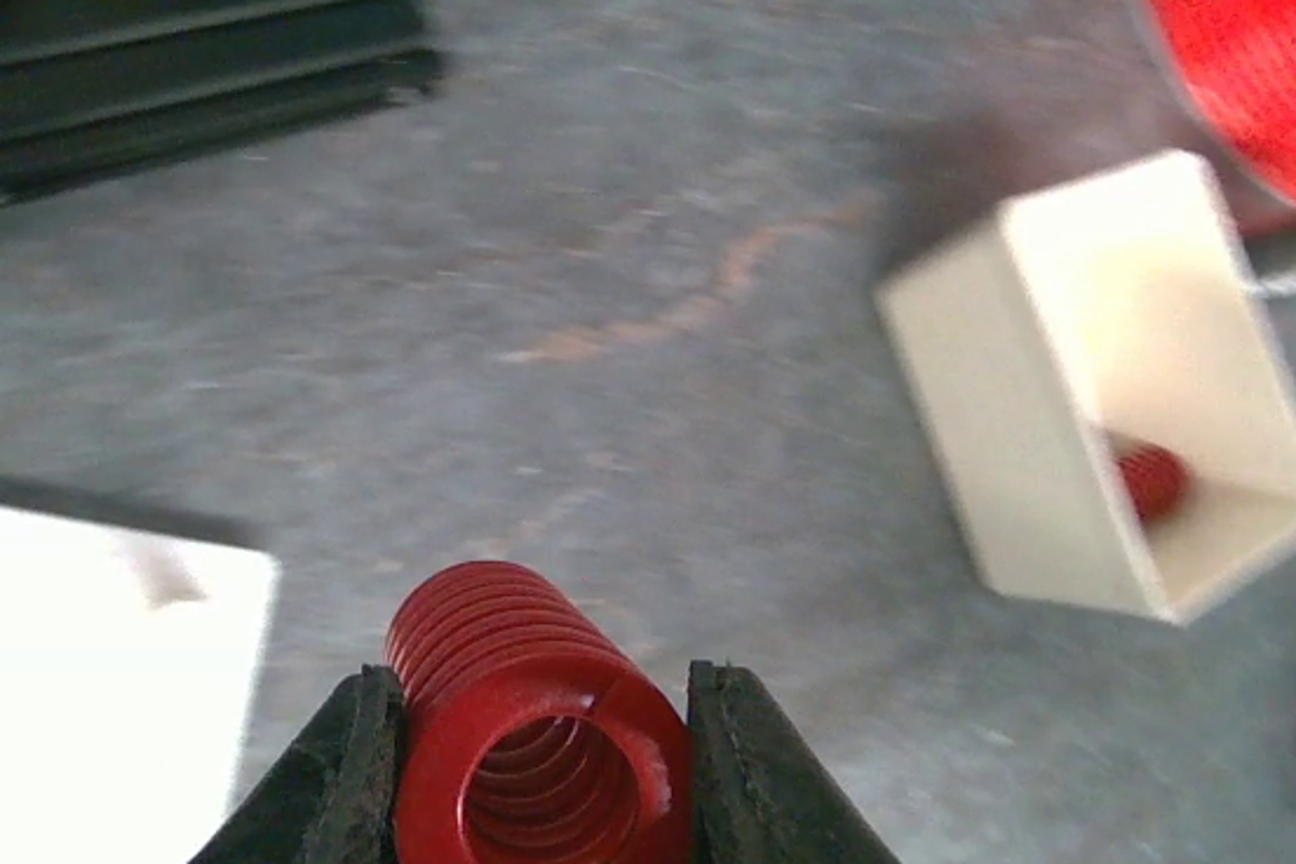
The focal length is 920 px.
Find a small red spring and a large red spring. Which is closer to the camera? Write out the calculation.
Small red spring: at (1158, 477), depth ≈ 36.2 cm
Large red spring: at (541, 815), depth ≈ 9.1 cm
Depths: 9.1 < 36.2
Closer to the camera: large red spring
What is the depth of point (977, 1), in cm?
41.7
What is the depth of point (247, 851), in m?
0.06
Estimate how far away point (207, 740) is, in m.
0.23
